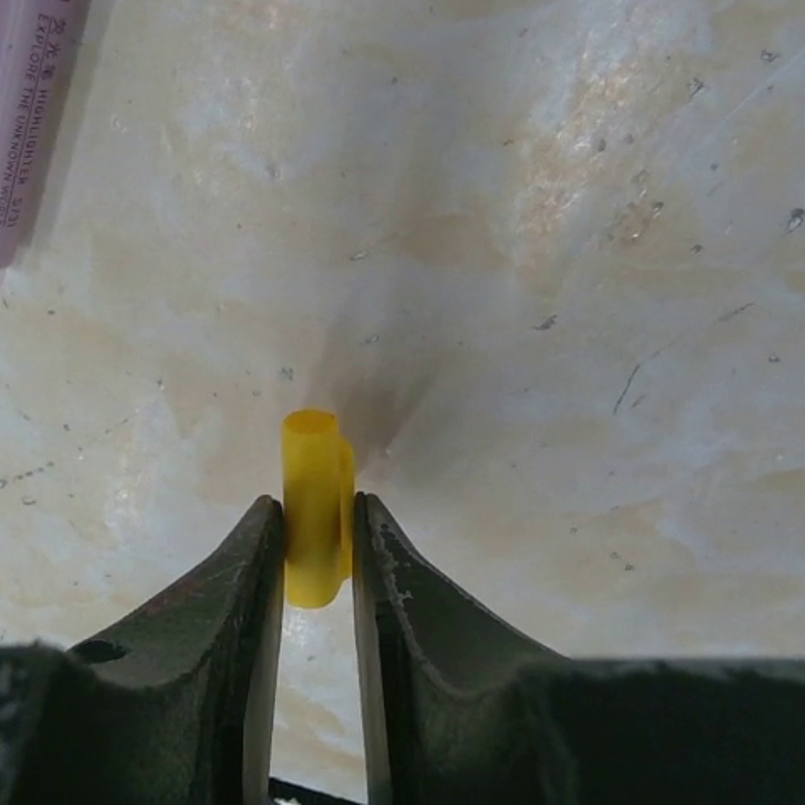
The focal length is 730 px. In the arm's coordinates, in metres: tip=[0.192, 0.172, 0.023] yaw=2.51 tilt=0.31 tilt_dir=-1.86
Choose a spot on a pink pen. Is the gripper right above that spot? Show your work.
Pink pen: pixel (29, 37)
Where the gripper would land: (319, 507)
Error right in the picture ≈ -0.044 m
Error up in the picture ≈ 0.086 m
Picture right, in the arm's axes = (cos(yaw), sin(yaw)) = (cos(2.51), sin(2.51)) = (-0.807, 0.590)
Picture up, in the arm's axes = (-sin(yaw), cos(yaw)) = (-0.590, -0.807)
Move = error right × picture right + error up × picture up = -0.044 × (-0.807, 0.590) + 0.086 × (-0.590, -0.807) = (-0.015, -0.095) m
Target = tip + move = (0.192, 0.172) + (-0.015, -0.095) = (0.177, 0.077) m
Distance to move = √((-0.015)² + (-0.095)²) = 0.096 m
Lined up (within 0.02 m)? 0.096 ≥ 0.02, so no
